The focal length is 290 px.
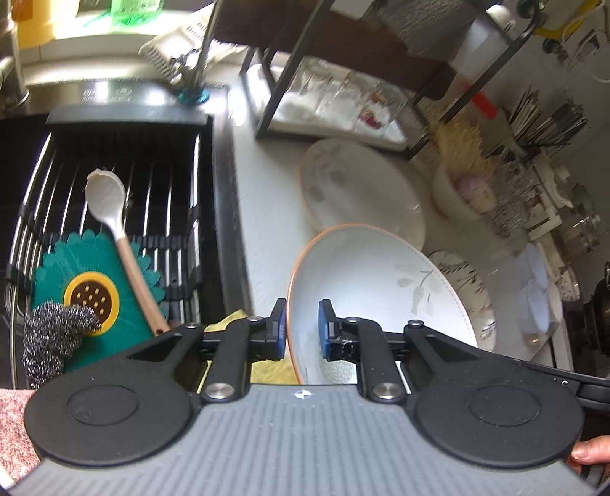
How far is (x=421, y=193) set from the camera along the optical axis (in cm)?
45.4

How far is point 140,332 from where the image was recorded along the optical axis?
0.26 meters

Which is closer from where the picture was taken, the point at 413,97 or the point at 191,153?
the point at 191,153

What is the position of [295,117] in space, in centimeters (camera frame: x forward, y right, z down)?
(38.1, -1.4, -17.5)

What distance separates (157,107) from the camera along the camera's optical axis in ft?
1.01

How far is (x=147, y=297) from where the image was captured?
26.4 cm

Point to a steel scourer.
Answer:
(53, 340)

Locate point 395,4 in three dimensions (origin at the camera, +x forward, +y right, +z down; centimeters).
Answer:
(21.0, 9.5, -24.6)

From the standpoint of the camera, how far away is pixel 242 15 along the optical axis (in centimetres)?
25.8

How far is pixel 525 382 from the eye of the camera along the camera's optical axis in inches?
1.99

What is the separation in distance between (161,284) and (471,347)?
12.24 inches

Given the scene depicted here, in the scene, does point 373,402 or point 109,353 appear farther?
point 109,353

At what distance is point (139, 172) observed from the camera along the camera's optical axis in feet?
1.09

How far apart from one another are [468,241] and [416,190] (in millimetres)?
141

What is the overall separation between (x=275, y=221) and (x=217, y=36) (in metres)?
0.25

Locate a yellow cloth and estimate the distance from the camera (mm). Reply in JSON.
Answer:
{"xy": [267, 370], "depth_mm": 221}

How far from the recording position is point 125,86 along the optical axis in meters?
0.30

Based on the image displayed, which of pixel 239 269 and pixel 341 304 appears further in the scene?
pixel 239 269

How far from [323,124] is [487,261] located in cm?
39.6

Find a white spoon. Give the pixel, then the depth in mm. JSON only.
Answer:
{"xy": [111, 214], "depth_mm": 277}
